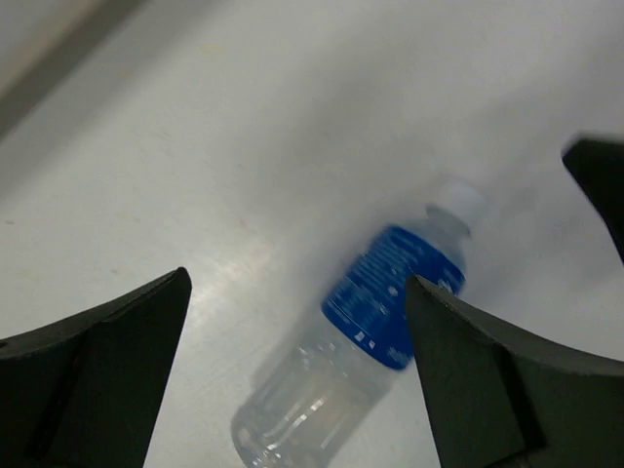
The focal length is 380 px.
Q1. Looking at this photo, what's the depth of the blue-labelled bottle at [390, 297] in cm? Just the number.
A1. 22.0

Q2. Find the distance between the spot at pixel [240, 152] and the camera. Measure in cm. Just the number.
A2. 28.9

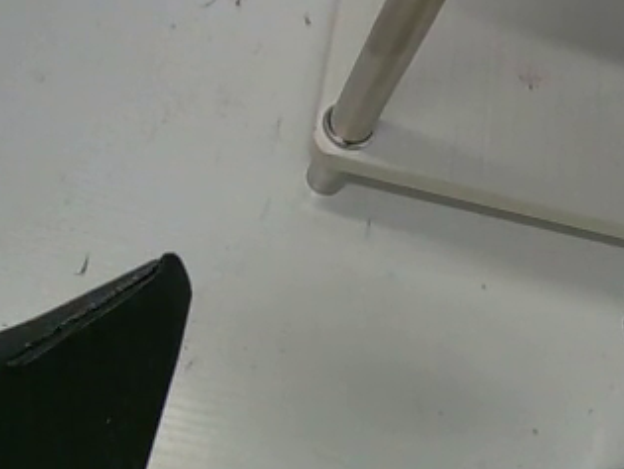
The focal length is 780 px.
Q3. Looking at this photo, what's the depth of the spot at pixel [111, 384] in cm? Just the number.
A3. 12.4

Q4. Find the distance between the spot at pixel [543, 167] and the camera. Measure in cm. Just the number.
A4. 45.7

